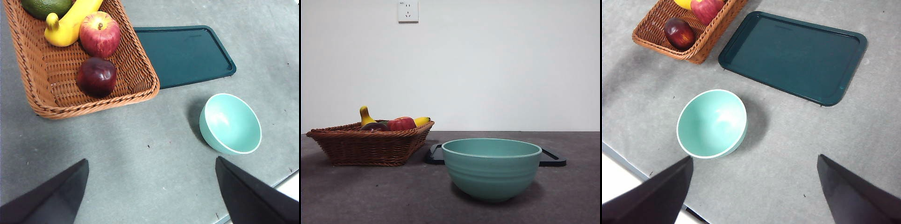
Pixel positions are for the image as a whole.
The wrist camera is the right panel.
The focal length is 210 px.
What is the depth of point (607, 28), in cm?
62.3
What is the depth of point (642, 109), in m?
0.457
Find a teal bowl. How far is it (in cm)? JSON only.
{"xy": [712, 123], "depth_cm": 40.0}
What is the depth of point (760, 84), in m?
0.415
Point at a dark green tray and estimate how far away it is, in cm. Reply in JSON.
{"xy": [794, 56], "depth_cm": 41.8}
